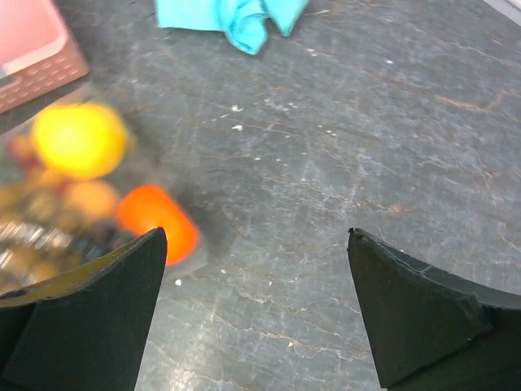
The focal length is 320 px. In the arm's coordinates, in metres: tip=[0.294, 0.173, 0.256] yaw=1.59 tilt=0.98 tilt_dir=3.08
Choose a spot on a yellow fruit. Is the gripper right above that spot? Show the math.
Yellow fruit: pixel (80, 140)
Where the gripper would land: (236, 226)
Error right in the picture: about -0.146 m
Error up in the picture: about 0.080 m
Picture right, in the arm's axes = (cos(yaw), sin(yaw)) = (cos(1.59), sin(1.59)) = (-0.019, 1.000)
Picture up, in the arm's axes = (-sin(yaw), cos(yaw)) = (-1.000, -0.019)
Move = error right * picture right + error up * picture up = -0.146 * (-0.019, 1.000) + 0.080 * (-1.000, -0.019) = (-0.077, -0.148) m
Goal = tip + move = (0.294, 0.173) + (-0.077, -0.148) = (0.217, 0.025) m
Distance to move = sqrt((-0.077)^2 + (-0.148)^2) = 0.167 m
Lined up (within 0.02 m)? 0.167 >= 0.02, so no
